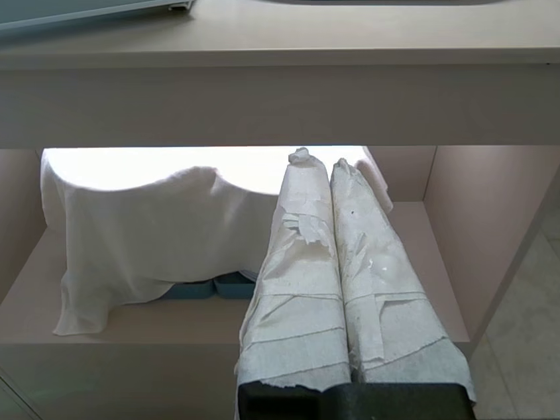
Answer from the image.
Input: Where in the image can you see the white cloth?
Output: x=144, y=228
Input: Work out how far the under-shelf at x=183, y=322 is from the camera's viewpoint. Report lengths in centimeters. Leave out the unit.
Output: 72.9
